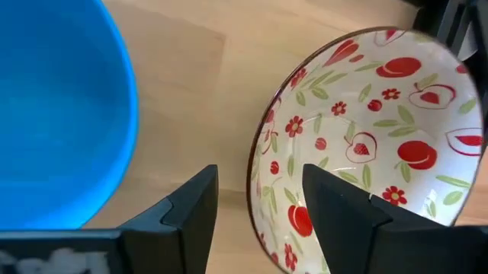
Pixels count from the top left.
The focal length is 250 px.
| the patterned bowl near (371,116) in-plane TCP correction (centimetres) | right: 6.6 and up: 1.5 |
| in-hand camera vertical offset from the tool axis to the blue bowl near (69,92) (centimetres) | up: 3.4 |
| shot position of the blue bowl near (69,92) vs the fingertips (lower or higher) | higher |
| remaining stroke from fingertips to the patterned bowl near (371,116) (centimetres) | 4.6 |
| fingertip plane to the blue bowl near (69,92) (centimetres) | 2.0 |
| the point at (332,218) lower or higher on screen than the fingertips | lower |
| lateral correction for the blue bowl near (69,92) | left |
